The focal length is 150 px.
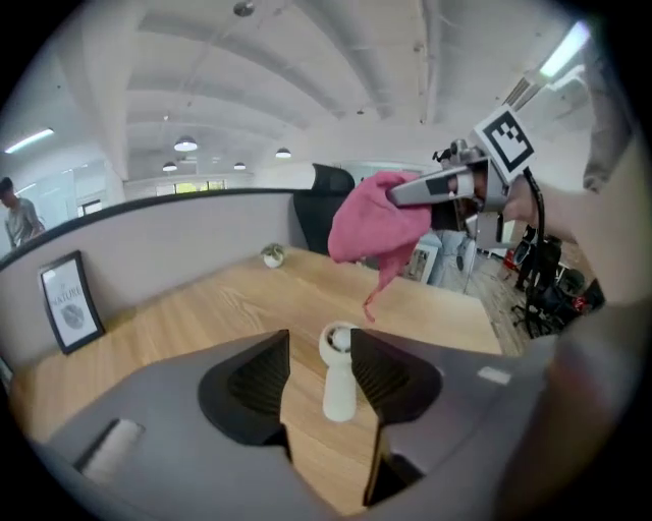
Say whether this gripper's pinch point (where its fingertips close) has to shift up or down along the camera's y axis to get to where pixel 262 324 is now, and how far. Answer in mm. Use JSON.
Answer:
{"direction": "down", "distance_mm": 84}

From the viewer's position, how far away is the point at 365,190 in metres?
0.19

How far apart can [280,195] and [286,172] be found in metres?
5.90

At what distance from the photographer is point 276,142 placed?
17.010ft

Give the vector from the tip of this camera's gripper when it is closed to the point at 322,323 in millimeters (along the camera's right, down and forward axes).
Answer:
(-7, 83, 193)

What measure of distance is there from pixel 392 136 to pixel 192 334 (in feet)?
18.84

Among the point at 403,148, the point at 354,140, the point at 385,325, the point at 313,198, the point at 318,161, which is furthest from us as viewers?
the point at 318,161

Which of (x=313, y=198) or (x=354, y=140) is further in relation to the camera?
(x=354, y=140)

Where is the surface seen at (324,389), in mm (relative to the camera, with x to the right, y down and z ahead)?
(4, 192, 183)

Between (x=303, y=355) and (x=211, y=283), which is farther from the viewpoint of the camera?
(x=211, y=283)

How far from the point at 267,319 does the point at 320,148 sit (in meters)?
6.02

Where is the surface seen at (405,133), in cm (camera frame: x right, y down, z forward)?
(251.1, -370.9, 352.8)

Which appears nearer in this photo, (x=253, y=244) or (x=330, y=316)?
(x=330, y=316)

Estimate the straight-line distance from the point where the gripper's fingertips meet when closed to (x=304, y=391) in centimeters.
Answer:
15.8

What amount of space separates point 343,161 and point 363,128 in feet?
4.11

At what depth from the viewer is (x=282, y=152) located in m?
4.33

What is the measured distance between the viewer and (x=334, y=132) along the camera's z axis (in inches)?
171.84

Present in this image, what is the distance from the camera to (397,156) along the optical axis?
156.44 inches

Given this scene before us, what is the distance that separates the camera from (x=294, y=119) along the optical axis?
4094mm

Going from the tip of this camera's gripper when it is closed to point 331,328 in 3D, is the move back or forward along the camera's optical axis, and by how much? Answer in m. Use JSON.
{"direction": "forward", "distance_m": 0.135}

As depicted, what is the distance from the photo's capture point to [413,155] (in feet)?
12.29

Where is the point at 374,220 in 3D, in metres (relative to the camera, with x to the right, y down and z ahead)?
(0.066, -0.047, 0.185)

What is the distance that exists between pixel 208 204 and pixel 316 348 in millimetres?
507

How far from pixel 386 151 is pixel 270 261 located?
533.8 centimetres

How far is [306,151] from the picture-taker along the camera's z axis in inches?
196.78

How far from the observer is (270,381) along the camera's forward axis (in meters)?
0.07

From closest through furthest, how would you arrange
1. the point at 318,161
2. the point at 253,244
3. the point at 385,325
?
the point at 385,325, the point at 253,244, the point at 318,161
